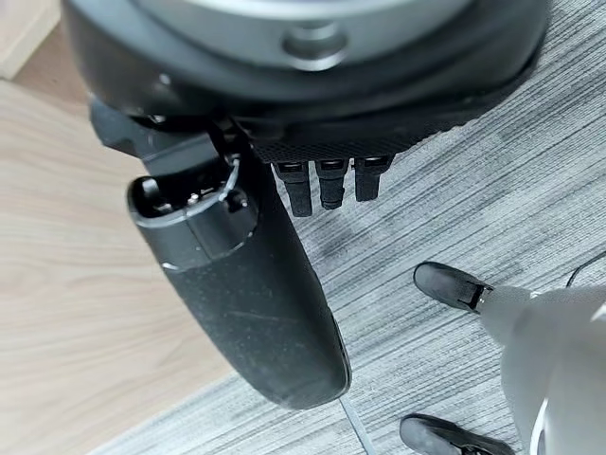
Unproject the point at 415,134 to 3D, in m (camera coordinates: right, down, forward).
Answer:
(0.025, -0.023, 0.064)

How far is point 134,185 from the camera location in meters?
0.07

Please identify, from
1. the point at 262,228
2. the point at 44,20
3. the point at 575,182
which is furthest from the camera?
the point at 575,182

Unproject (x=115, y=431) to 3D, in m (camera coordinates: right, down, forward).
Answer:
(-0.220, 0.230, 0.340)

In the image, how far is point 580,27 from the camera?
1.674 ft

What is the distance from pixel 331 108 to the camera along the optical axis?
5.2 centimetres

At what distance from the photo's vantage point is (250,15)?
0.04 m

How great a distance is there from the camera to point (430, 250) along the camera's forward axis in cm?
56.2

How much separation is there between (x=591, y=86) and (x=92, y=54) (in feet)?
2.45

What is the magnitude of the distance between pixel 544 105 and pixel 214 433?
97.8 centimetres

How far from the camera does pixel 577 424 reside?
12.8 cm

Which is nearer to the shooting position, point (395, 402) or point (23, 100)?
point (23, 100)

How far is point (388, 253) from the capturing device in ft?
1.92

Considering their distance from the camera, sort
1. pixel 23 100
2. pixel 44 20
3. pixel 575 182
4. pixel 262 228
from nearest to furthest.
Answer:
pixel 262 228
pixel 44 20
pixel 23 100
pixel 575 182

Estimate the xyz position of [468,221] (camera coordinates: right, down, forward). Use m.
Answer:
(0.315, -0.030, 0.545)

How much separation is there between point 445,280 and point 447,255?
0.05m

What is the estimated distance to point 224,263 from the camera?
0.06 metres

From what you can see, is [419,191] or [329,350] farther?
[419,191]

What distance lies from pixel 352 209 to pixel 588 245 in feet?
1.34

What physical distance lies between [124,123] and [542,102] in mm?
699

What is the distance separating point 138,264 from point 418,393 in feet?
1.81

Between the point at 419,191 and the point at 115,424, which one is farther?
the point at 419,191

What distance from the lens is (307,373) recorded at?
0.259 ft
